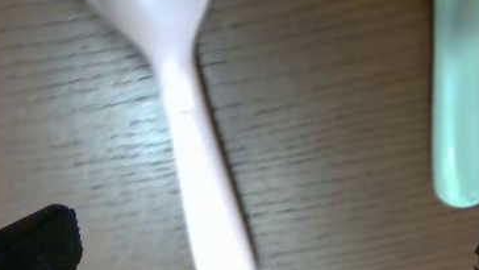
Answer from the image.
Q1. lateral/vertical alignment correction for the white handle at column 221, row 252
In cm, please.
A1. Left: 2.0 cm, down: 4.9 cm

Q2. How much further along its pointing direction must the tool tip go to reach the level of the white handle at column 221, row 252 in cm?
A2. ~4.6 cm

